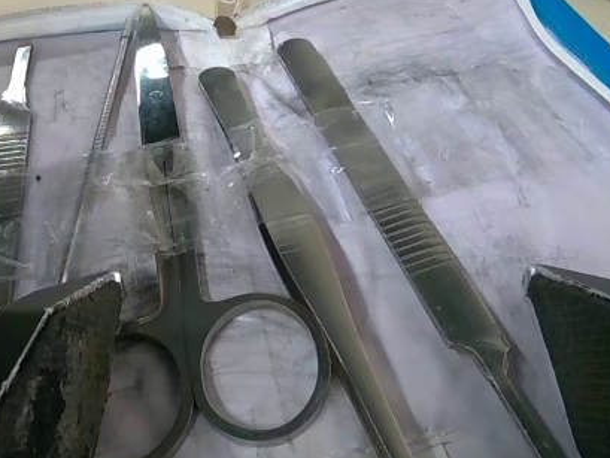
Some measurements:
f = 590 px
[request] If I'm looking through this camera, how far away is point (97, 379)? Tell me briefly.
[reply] It's roughly 0.087m from the lens.
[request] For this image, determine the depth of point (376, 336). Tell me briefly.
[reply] Close to 0.102m.
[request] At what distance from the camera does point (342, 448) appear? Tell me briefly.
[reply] Depth: 0.089m.
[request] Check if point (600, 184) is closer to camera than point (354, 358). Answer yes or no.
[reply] no
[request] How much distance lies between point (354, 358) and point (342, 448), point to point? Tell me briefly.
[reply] 0.015m
